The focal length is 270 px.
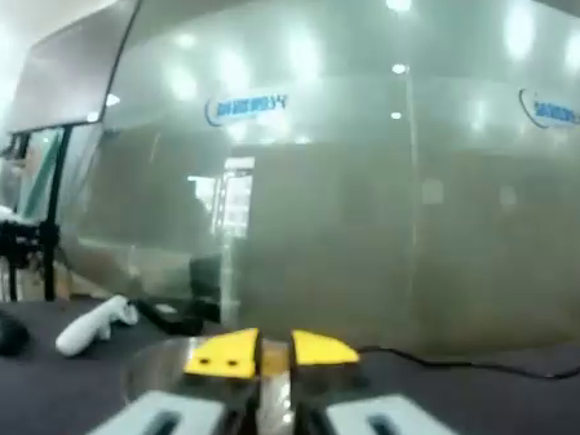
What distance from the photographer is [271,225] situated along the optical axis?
599 millimetres

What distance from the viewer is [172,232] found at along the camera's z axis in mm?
693

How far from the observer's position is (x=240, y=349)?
0.094m

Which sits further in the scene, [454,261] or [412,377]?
[454,261]

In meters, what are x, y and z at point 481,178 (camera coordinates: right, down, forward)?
(0.378, -0.071, 0.435)

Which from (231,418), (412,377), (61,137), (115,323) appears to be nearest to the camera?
(231,418)

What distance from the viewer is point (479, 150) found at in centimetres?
43.7

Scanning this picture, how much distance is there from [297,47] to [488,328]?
2.597ft

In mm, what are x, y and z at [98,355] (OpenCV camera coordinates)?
(-282, 213, 293)

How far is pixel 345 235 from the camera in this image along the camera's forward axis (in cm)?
53.9

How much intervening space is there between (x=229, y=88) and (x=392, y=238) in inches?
21.86

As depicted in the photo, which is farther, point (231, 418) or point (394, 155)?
point (394, 155)

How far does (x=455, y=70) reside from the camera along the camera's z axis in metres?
0.461

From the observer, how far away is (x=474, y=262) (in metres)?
0.429

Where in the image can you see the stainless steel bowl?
[162, 362]

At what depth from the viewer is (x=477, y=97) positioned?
0.440m

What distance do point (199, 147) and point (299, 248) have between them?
1.235 ft

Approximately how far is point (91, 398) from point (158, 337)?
0.234 meters
